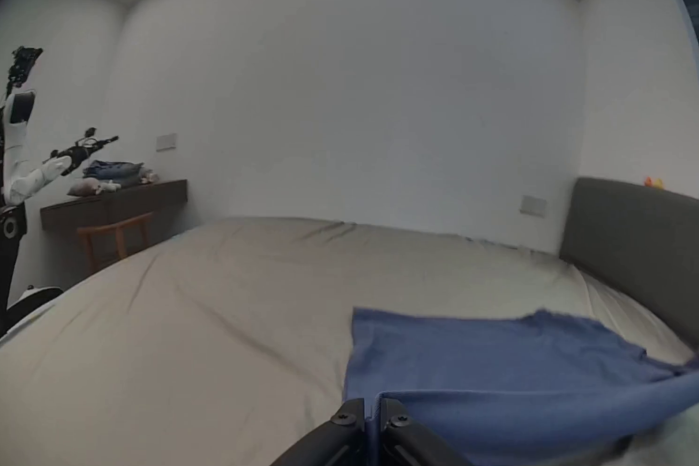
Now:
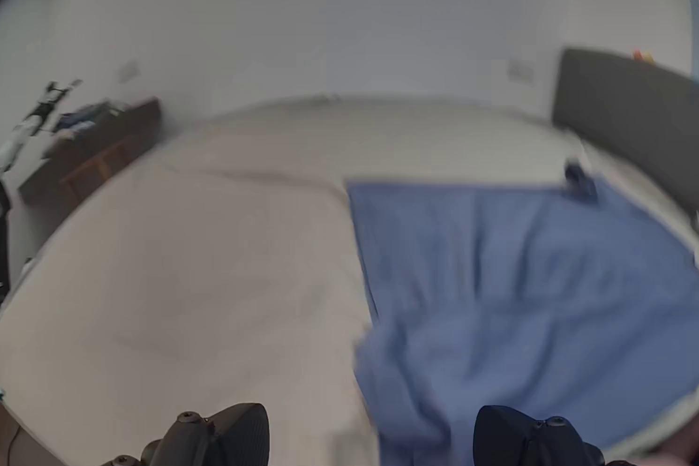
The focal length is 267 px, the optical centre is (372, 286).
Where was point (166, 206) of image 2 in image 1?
[161, 340]
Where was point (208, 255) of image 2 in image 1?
[192, 437]
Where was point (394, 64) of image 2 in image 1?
[412, 196]
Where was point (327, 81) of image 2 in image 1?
[346, 205]
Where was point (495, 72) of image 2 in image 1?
[508, 207]
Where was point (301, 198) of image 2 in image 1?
[289, 391]
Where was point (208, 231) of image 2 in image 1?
[195, 404]
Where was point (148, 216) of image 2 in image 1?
[142, 346]
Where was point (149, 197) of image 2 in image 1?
[148, 316]
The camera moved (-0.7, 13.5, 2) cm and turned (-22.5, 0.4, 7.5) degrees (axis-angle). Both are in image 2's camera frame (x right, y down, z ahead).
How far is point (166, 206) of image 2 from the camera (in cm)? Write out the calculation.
In image 1: (161, 340)
Lens distortion: too large to triangulate
Depth by eye: about 36.2 cm
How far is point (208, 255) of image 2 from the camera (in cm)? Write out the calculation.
In image 1: (192, 437)
Lens distortion: too large to triangulate
Depth by eye: about 26.6 cm
